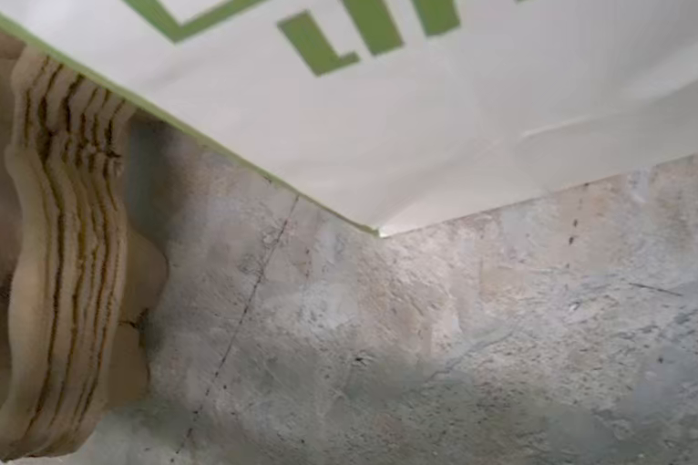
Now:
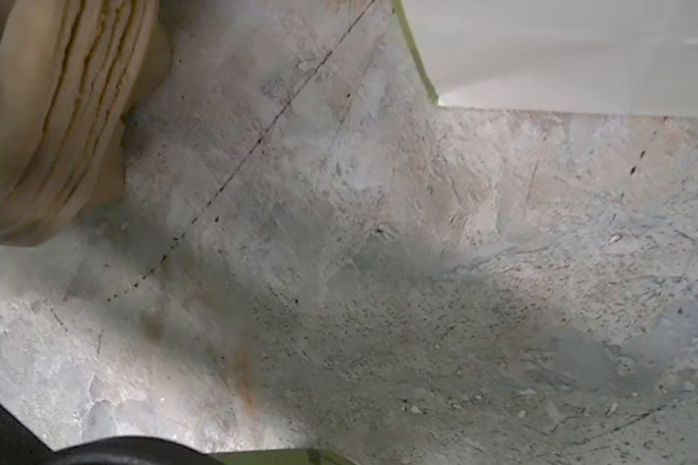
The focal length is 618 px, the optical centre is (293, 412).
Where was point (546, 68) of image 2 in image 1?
[437, 186]
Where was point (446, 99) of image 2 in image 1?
[385, 231]
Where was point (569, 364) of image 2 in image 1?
[565, 440]
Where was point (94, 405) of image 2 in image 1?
out of view
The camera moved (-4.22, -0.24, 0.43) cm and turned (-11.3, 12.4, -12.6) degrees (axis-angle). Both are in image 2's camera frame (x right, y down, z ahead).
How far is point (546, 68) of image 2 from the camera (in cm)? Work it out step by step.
In image 1: (437, 186)
Lens distortion: small, but non-square pixels can throw off triangulation
Depth ≈ 14.8 cm
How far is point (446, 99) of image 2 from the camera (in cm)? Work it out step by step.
In image 1: (385, 231)
Lens distortion: small, but non-square pixels can throw off triangulation
Depth ≈ 18.3 cm
